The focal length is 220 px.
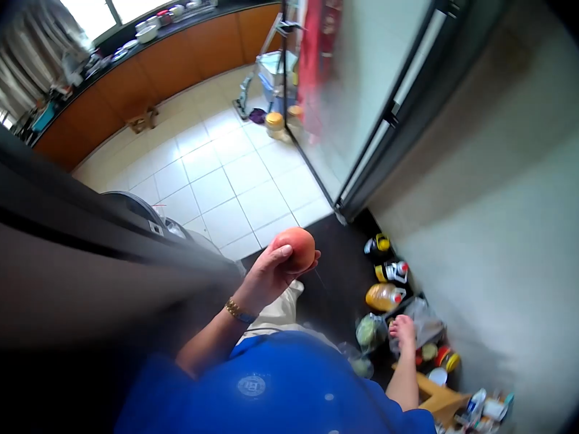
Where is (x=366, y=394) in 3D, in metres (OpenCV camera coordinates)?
(0.107, 0.241, 0.219)

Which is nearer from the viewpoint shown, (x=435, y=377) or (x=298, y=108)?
(x=435, y=377)

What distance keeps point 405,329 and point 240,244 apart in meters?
1.21

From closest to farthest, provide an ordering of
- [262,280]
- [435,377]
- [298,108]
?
[262,280] < [435,377] < [298,108]

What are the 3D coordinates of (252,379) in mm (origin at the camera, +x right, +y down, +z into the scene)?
(-46, 202, 222)

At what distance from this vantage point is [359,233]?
61.61 inches

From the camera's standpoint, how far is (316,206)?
5.259 ft

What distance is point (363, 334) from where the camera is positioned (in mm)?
1252

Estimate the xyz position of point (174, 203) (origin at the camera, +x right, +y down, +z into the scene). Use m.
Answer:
(-0.937, -0.118, 1.654)

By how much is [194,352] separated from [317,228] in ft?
4.46

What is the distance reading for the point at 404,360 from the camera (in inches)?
18.45

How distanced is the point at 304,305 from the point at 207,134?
1.68 metres

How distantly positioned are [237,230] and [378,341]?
1.25m

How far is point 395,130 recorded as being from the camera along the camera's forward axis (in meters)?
0.69

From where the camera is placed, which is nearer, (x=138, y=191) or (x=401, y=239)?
(x=401, y=239)

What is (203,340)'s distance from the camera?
1.119ft

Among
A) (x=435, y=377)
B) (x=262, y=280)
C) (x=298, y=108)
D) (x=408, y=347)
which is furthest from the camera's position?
(x=298, y=108)

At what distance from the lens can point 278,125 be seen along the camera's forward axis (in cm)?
175.6

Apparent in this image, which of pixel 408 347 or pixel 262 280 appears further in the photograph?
pixel 408 347

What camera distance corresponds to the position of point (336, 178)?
5.119 feet

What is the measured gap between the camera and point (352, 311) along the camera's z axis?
1410 mm

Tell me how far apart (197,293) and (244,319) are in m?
0.64

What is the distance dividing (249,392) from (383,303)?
3.961 feet
